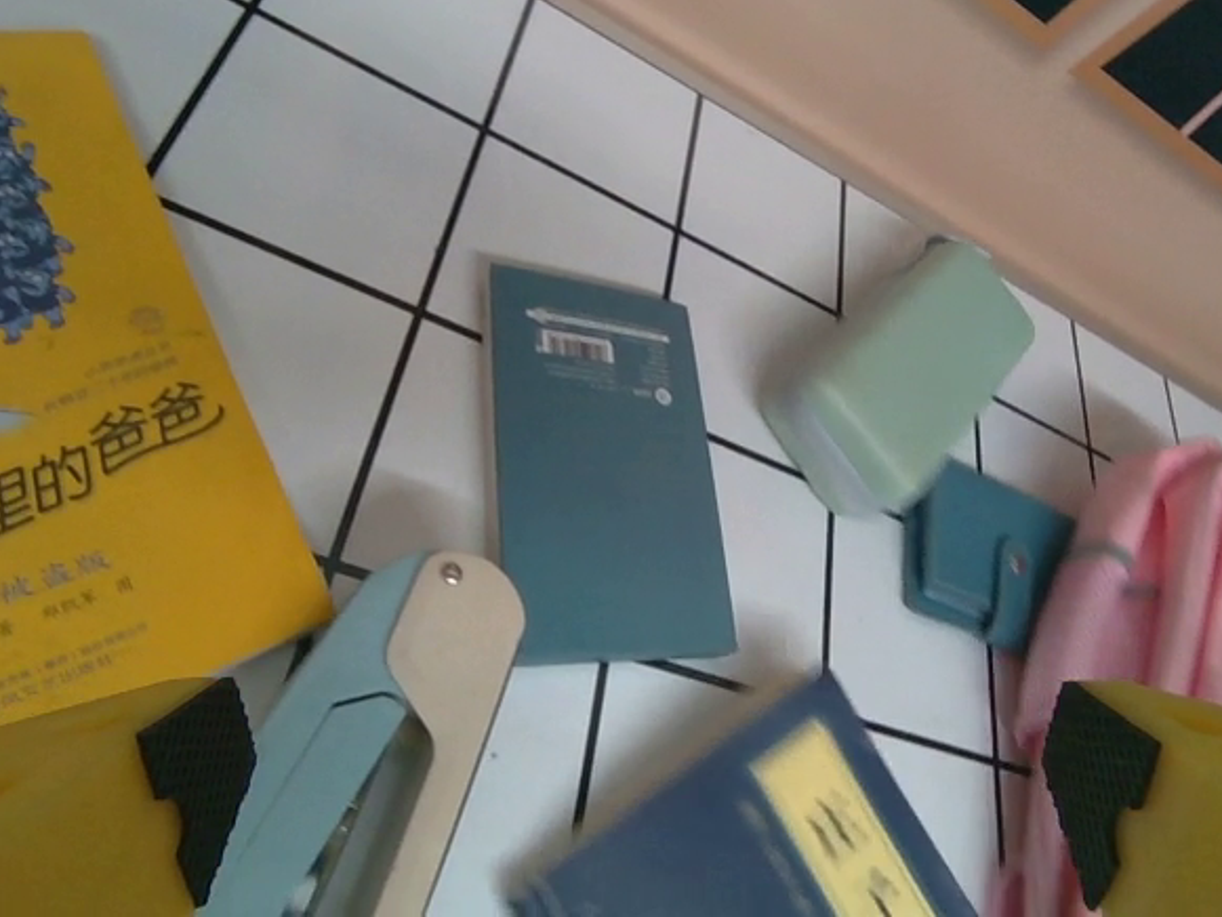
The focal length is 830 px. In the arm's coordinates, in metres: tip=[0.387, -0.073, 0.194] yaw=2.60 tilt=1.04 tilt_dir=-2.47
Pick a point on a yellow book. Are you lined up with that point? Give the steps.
Yellow book: at (93, 434)
Where the gripper would land, going straight down: (342, 788)
Error right in the image ≈ -0.078 m
Error up in the image ≈ 0.086 m
Image right, in the arm's axes = (cos(yaw), sin(yaw)) = (cos(2.60), sin(2.60)) = (-0.857, 0.516)
Image up, in the arm's axes = (-sin(yaw), cos(yaw)) = (-0.516, -0.857)
Move = error right * image right + error up * image up = -0.078 * (-0.857, 0.516) + 0.086 * (-0.516, -0.857) = (0.022, -0.114) m
Goal = tip + move = (0.387, -0.073) + (0.022, -0.114) = (0.409, -0.187) m
Length of the move = sqrt(0.022^2 + (-0.114)^2) = 0.116 m
Lined up (within 0.02 m)? 0.116 >= 0.02, so no
